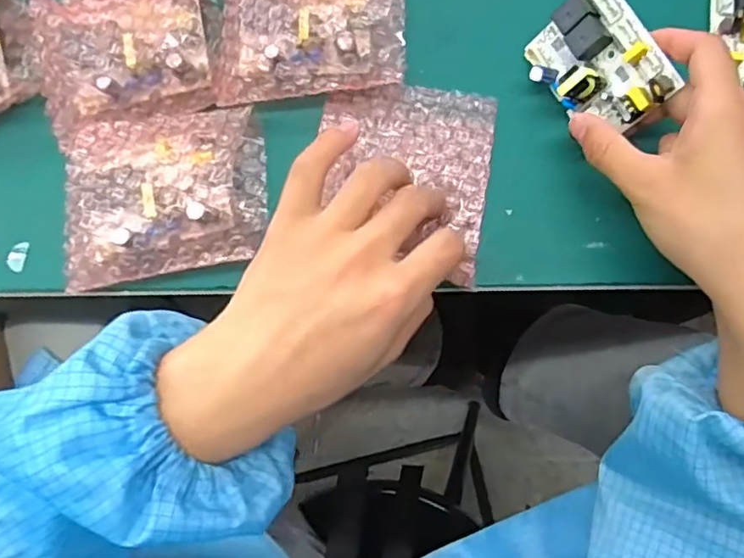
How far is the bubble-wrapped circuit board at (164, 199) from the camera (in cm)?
32.1
